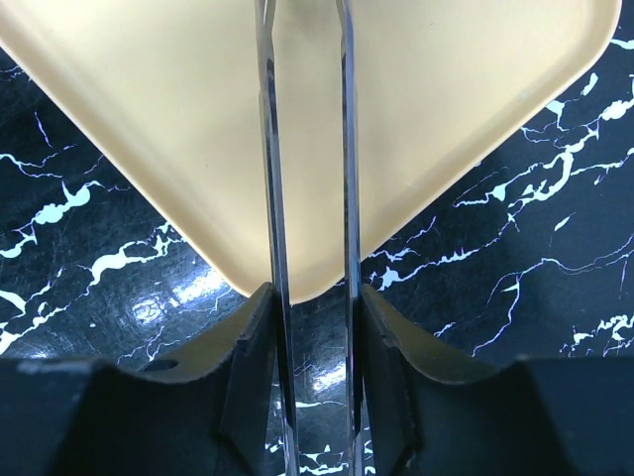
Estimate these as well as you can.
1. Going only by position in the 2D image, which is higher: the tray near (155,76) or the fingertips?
The tray near (155,76).
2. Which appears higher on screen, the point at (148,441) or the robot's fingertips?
The robot's fingertips.
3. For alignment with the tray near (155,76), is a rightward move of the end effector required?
No.
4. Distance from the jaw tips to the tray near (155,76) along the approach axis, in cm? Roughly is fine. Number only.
8
